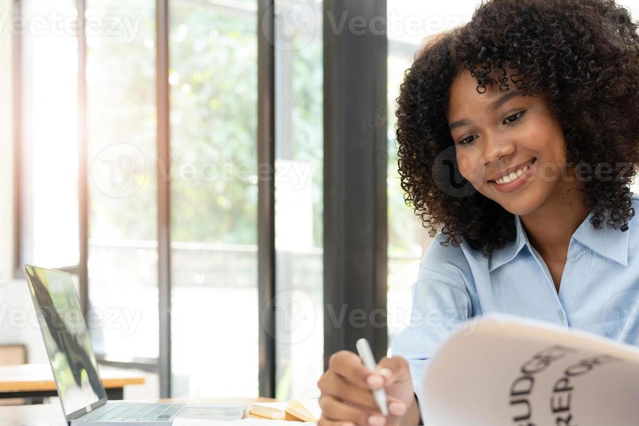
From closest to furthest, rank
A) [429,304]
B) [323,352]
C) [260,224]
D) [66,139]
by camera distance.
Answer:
[429,304], [323,352], [260,224], [66,139]

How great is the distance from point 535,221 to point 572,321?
183 millimetres

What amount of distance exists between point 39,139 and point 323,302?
298cm

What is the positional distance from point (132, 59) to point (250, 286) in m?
1.36

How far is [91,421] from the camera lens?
1.18 m

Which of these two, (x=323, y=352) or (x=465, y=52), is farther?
(x=323, y=352)

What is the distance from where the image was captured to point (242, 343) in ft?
10.2

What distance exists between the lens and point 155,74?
142 inches

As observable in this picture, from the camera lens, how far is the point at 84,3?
14.3 feet

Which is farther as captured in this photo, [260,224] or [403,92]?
[260,224]

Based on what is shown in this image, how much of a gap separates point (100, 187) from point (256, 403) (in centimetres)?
285

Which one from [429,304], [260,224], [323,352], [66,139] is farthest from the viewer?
[66,139]

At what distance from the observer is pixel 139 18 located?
12.5 feet

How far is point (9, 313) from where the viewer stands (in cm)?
502

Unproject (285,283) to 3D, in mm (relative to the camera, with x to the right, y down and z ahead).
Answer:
(-114, 237, 2939)

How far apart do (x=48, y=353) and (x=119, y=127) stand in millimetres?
2907

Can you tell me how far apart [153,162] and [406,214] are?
4.71 ft

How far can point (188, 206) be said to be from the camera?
3397 mm

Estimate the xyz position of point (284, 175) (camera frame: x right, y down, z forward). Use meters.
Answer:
(-0.12, -0.13, 2.95)

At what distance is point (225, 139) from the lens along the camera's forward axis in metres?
3.21

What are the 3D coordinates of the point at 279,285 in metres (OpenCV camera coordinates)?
(-0.13, 0.25, 2.96)

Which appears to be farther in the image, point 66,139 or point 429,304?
point 66,139

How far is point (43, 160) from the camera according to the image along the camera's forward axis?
4881 mm
